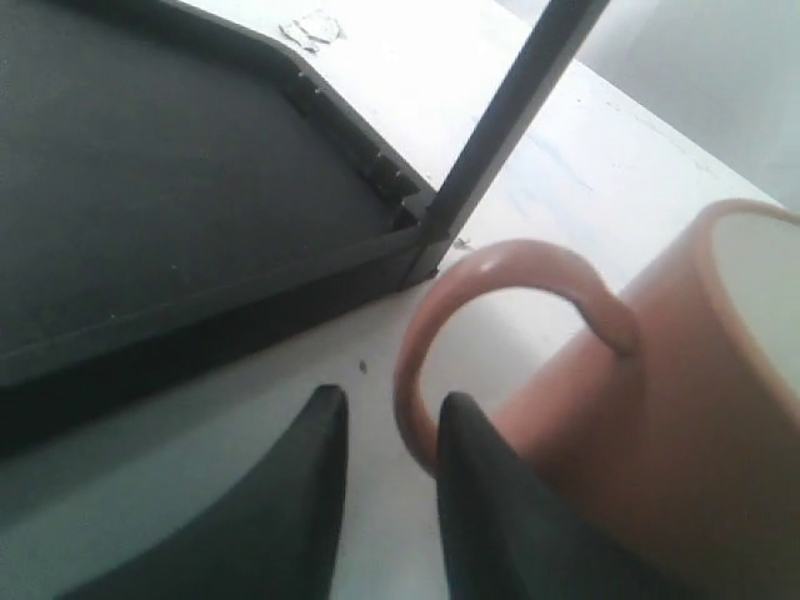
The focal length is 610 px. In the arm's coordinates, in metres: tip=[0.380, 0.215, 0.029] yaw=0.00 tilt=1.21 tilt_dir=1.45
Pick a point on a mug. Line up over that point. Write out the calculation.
Mug: at (675, 376)
Going straight down, the gripper lands at: (349, 509)
Offset right in the image ≈ 0.042 m
Offset up in the image ≈ 0.003 m
Image right, in the arm's axes = (cos(yaw), sin(yaw)) = (cos(0.00), sin(0.00)) = (1.000, 0.000)
Image up, in the arm's axes = (-sin(yaw), cos(yaw)) = (0.000, 1.000)
Move = offset right × image right + offset up × image up = 0.042 × (1.000, 0.000) + 0.003 × (0.000, 1.000) = (0.042, 0.003) m
New position = tip + move = (0.380, 0.215) + (0.042, 0.003) = (0.422, 0.218) m
Length of the move = √(0.042² + 0.003²) = 0.042 m
Lined up before moving (within 0.02 m)? 0.042 ≥ 0.02, so no
